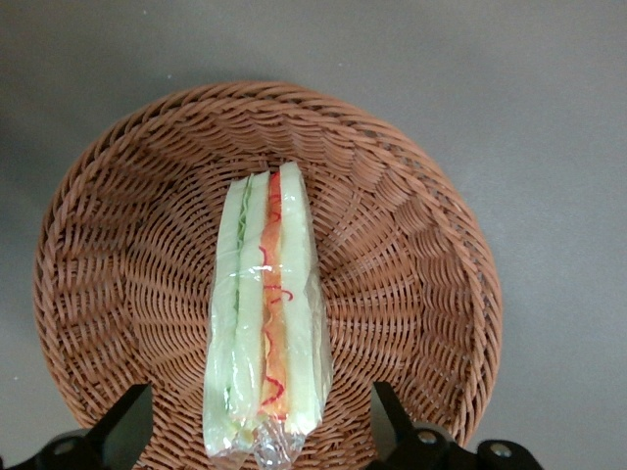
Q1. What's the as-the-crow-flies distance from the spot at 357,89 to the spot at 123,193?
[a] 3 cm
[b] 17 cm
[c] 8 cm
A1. [b] 17 cm

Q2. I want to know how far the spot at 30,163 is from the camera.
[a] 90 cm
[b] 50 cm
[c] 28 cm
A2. [c] 28 cm

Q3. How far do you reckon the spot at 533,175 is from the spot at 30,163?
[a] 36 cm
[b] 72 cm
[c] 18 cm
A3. [a] 36 cm

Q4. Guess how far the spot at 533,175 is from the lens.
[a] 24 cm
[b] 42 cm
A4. [a] 24 cm

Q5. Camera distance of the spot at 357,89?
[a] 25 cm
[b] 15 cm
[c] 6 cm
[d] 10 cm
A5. [a] 25 cm

